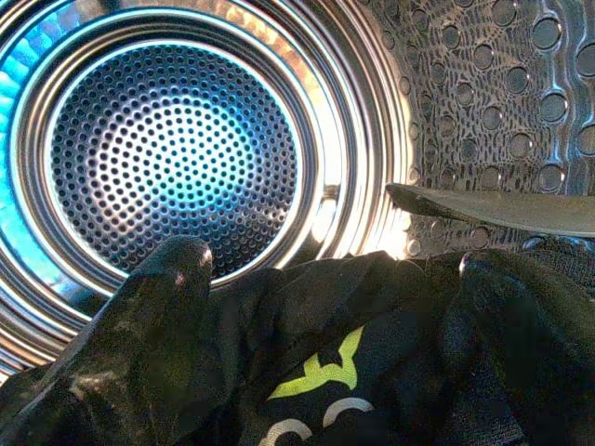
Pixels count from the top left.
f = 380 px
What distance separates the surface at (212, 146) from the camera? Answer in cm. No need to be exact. 50 centimeters.
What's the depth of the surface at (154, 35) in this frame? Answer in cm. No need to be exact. 46 centimeters.
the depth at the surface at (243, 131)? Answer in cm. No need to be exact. 51 centimeters.
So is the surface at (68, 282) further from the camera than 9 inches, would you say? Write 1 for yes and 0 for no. 1
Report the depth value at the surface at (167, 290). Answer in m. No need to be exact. 0.07 meters.
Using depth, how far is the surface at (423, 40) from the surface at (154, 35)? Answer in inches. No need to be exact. 13 inches.
